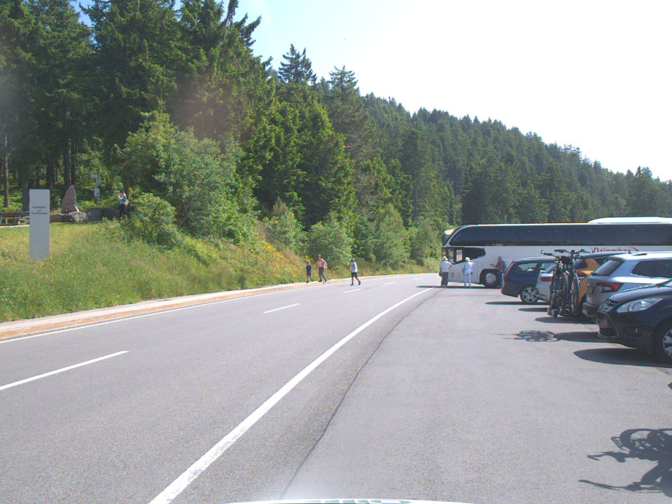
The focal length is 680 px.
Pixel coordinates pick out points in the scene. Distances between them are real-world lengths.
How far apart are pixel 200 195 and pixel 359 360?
93.7ft

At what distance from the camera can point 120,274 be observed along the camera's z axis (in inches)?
982

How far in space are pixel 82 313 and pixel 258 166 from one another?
3747 centimetres

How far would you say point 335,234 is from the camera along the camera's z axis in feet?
192

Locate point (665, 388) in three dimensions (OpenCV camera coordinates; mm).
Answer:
(3755, 1484, 7814)

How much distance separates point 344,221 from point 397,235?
15338mm

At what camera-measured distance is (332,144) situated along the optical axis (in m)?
67.0

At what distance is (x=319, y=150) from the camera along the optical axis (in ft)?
221

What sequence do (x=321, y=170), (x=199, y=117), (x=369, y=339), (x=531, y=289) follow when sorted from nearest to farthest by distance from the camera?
(x=369, y=339) → (x=531, y=289) → (x=199, y=117) → (x=321, y=170)

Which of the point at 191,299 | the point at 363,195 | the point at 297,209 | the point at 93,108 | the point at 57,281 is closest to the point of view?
the point at 57,281

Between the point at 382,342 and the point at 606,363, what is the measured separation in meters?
3.86

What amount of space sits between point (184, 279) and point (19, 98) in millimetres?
30828

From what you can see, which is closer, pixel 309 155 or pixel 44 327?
pixel 44 327

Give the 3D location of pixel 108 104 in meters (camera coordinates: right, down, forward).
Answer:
(-16.64, -10.28, 49.13)

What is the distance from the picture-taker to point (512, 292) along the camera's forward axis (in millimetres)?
23115

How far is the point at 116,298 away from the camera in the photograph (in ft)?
77.4

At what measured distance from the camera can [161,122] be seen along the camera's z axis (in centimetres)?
3981

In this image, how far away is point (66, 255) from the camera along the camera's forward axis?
24.3 m

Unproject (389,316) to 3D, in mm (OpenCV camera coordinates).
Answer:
(1372, 1572, 17554)

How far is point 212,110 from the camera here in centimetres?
4712

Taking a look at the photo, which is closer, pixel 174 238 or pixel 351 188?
pixel 174 238

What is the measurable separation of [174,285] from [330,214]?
118 ft

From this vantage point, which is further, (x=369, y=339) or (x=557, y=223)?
(x=557, y=223)
